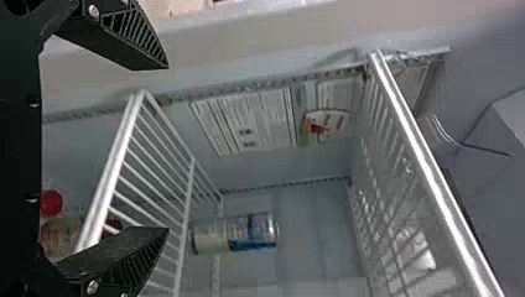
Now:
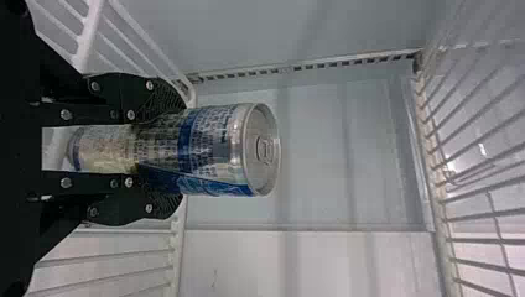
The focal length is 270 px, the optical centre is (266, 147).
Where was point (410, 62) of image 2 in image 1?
[346, 181]
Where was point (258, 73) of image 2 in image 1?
[261, 188]
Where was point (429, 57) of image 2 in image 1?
[354, 179]
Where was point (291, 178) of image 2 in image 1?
[285, 251]
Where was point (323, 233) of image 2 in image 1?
[307, 283]
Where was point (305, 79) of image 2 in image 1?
[289, 190]
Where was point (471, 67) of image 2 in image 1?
[363, 190]
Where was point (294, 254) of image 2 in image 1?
out of view
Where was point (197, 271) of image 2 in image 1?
out of view
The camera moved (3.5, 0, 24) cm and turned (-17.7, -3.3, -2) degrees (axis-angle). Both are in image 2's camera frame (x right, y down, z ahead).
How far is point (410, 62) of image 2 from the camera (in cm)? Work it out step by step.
Match in image 1: (346, 181)
Lens distortion: small
With the camera's turn undone = (346, 181) rotated by (17.7, 3.3, 2) degrees = (364, 100)
Disparity in x = 364 - 410 = -46 px
Pixels from centre = 364 - 266 = 98 px
Depth = (focal length · move right - pixels from centre · move ahead) / disparity = (270 · 3.5 - 98 · 24) / (-46) = (945 - 2352) / (-46) = -1407 / (-46) = 30.6 cm
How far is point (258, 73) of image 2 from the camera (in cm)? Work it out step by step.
Match in image 1: (261, 188)
Lens distortion: small
With the camera's turn undone = (261, 188) rotated by (17.7, 3.3, 2) degrees = (277, 104)
Disparity in y = 104 - 73 = 31 px
Pixels from centre = 104 - 147 = -43 px
Depth = (focal length · move down - pixels from centre · move ahead) / disparity = (270 · 0 - (-43) · 24) / 31 = (0 - (-1032)) / 31 = 1032 / 31 = 33.3 cm
